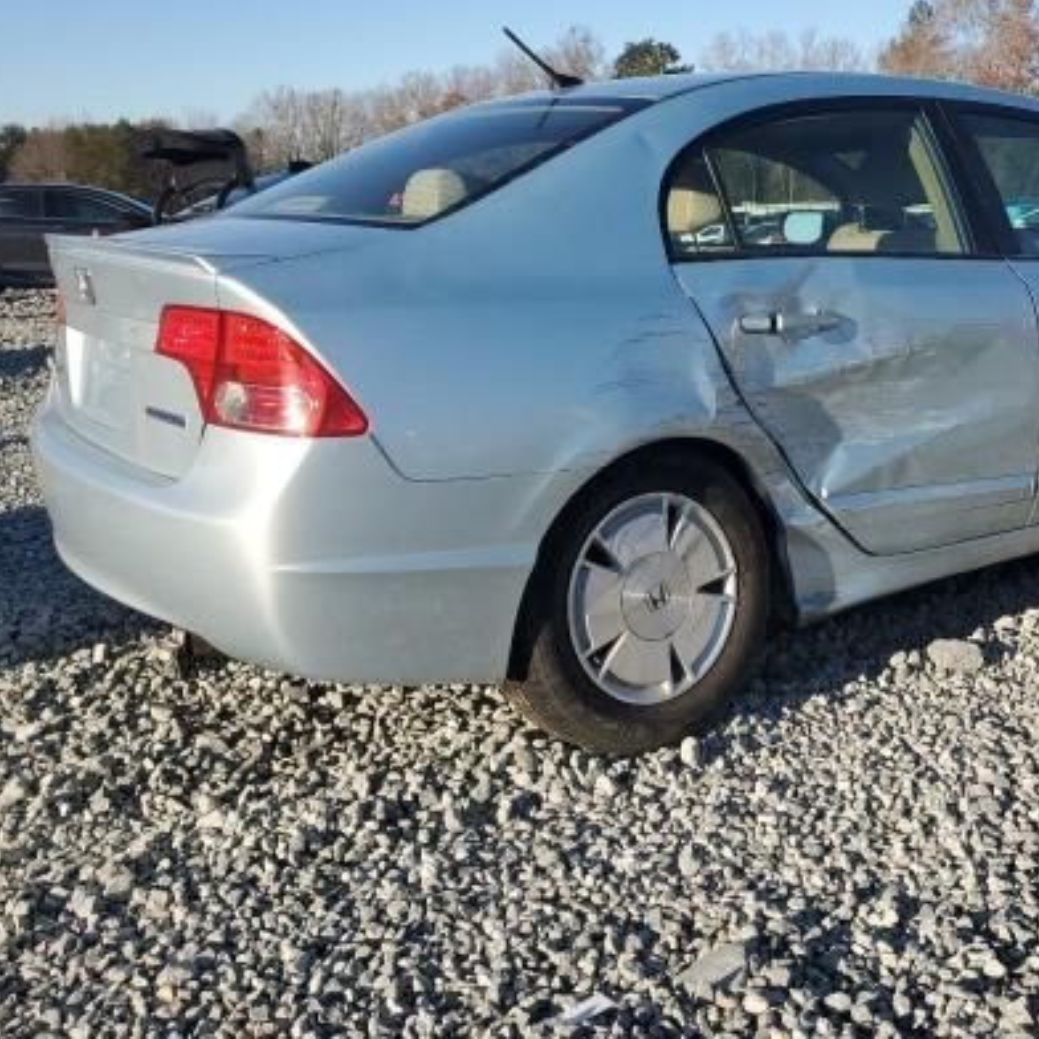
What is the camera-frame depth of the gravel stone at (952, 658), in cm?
360.5
